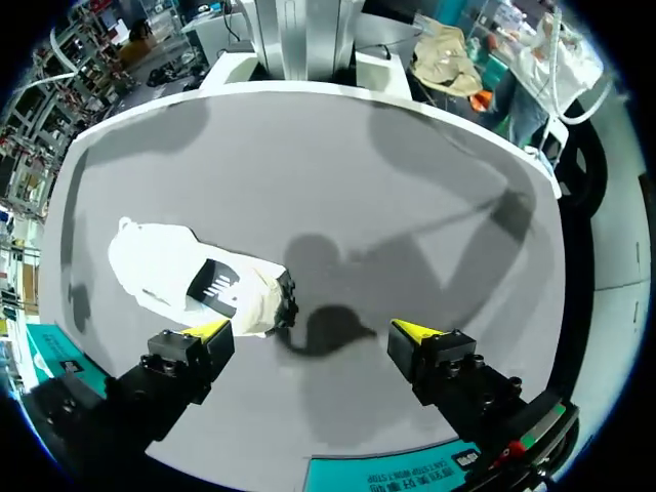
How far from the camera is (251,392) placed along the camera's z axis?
0.778ft

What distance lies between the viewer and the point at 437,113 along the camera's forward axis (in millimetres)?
338

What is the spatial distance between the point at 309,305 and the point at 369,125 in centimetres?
29.5

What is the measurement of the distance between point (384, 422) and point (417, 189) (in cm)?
35.9

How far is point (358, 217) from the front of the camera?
0.935ft

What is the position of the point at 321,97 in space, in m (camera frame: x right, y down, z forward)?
(0.000, -0.264, 0.324)

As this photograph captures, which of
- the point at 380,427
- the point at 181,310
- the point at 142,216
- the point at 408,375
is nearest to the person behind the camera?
the point at 408,375

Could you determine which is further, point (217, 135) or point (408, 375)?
point (217, 135)

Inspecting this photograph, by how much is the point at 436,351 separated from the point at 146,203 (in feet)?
1.372

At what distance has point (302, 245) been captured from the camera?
276 mm

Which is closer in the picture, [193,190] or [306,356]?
[306,356]

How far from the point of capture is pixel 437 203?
11.62 inches

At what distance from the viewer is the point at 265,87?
327mm

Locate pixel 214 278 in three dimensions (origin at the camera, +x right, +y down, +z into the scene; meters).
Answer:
(-0.123, 0.038, 0.227)

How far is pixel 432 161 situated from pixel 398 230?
0.477 feet

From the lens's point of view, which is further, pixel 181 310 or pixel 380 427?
pixel 380 427

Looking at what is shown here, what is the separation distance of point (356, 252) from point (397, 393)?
0.700ft

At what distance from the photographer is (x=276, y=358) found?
0.249 meters

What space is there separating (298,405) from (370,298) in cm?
17.9

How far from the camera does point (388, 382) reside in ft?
0.808

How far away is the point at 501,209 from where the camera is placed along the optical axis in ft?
0.994

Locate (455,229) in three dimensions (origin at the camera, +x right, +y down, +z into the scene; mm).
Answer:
(207, -25, 289)

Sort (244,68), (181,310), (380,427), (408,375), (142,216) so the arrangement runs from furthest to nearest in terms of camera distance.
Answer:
(244,68) → (142,216) → (380,427) → (181,310) → (408,375)
